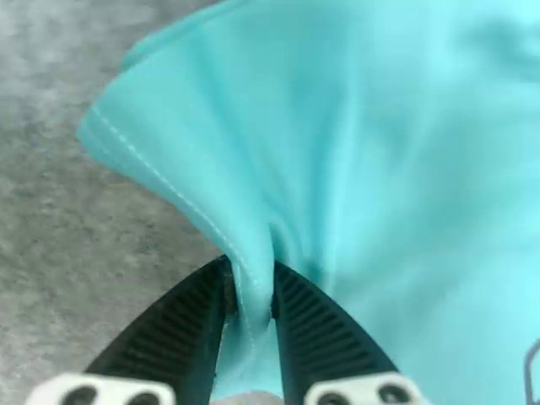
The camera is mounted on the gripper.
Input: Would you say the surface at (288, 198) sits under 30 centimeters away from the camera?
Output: yep
